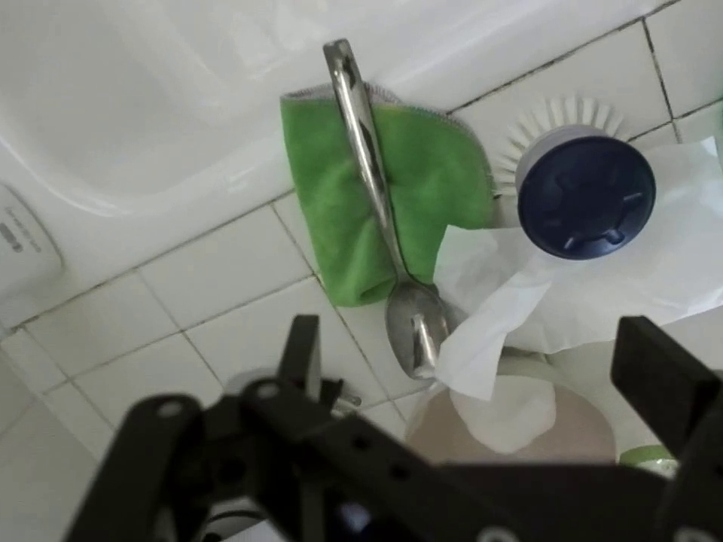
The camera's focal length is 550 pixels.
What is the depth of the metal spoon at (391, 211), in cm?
31.8
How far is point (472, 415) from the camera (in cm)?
37.4
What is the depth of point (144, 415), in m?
0.105
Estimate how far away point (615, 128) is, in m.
0.289
